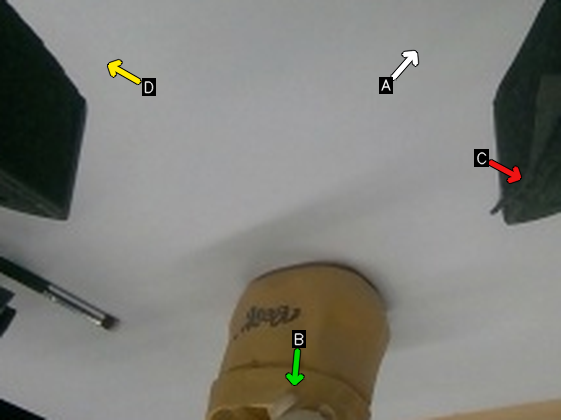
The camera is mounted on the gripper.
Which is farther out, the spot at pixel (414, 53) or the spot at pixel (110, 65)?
spot at pixel (110, 65)

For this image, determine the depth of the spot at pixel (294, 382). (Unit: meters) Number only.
0.251

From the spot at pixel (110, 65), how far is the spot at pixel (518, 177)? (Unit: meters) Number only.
0.185

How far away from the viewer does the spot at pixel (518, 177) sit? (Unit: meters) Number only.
0.080

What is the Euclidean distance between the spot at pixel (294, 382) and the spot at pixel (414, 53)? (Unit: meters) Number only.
0.150

